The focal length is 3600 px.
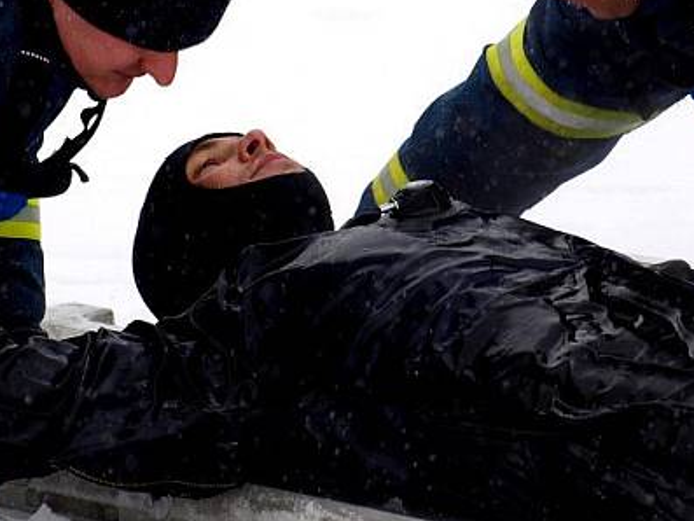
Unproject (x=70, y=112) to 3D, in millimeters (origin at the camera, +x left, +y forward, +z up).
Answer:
(1310, 17068, 700)

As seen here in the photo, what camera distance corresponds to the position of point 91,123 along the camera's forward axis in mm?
6071

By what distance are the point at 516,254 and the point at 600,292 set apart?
31cm

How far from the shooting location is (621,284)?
17.7ft

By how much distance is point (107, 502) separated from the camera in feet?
19.4

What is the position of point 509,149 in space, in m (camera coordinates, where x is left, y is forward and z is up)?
(-0.37, 8.13, 0.25)

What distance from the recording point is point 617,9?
644cm

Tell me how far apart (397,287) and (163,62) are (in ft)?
1.68

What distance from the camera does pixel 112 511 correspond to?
590 centimetres

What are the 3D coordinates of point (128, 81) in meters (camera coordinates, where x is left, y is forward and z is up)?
(0.34, 5.61, 0.28)

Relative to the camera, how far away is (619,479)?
482 cm

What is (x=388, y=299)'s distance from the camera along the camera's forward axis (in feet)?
17.6

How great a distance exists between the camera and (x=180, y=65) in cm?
1836

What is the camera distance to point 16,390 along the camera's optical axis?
18.5ft
